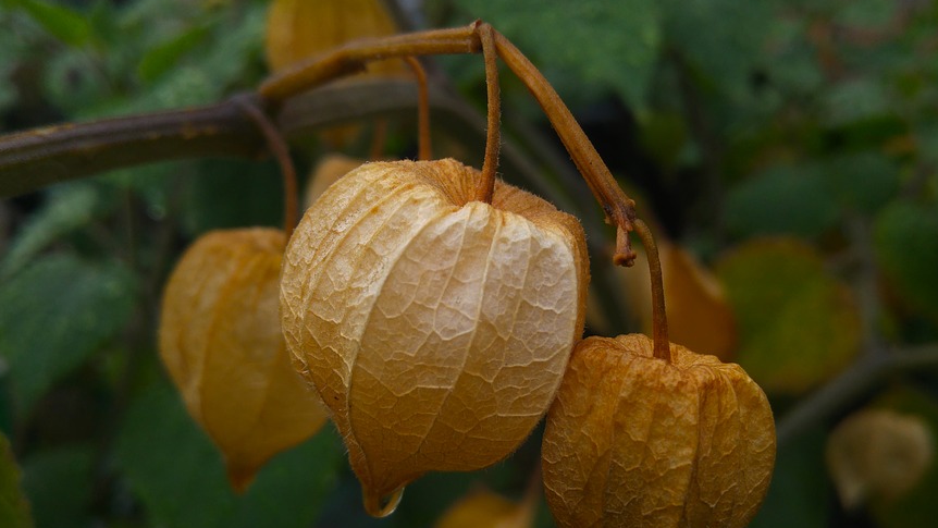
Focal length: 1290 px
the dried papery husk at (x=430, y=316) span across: 3 centimetres
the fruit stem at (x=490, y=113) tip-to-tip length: 2 centimetres
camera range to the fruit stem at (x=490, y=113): 14 centimetres
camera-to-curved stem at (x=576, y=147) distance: 13 centimetres
